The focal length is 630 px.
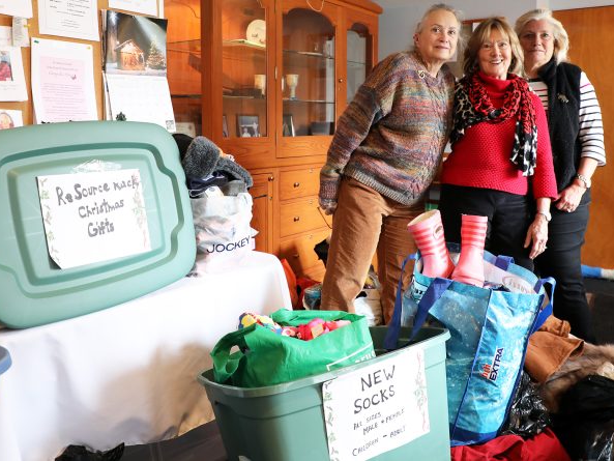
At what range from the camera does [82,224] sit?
93cm

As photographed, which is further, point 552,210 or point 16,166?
point 552,210

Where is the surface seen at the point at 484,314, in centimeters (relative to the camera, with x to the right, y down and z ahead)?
(36, 17, 128)

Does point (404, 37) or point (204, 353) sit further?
point (404, 37)

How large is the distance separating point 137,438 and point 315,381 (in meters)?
0.34

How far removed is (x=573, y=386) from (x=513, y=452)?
0.31 meters

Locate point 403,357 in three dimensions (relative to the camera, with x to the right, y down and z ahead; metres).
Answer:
(0.16, 0.21, 1.04)

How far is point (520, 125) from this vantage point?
6.04 ft

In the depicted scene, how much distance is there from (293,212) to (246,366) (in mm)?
2343

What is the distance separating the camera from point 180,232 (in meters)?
1.08

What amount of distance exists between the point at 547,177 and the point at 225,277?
1.18 metres

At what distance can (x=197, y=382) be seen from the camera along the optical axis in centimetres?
112

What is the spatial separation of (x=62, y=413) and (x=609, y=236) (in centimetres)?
403

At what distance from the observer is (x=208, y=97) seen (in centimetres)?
269

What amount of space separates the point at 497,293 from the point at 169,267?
666 millimetres

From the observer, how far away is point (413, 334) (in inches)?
48.4

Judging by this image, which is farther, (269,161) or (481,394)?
(269,161)

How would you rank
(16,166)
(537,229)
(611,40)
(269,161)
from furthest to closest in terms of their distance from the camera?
(611,40) → (269,161) → (537,229) → (16,166)

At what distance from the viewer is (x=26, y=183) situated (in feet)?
2.87

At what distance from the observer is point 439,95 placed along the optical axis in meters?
1.98

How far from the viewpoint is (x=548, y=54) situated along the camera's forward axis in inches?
82.5

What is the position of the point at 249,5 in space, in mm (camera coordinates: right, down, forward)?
(-272, -1051, 2919)

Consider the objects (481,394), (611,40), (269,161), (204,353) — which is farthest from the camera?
(611,40)
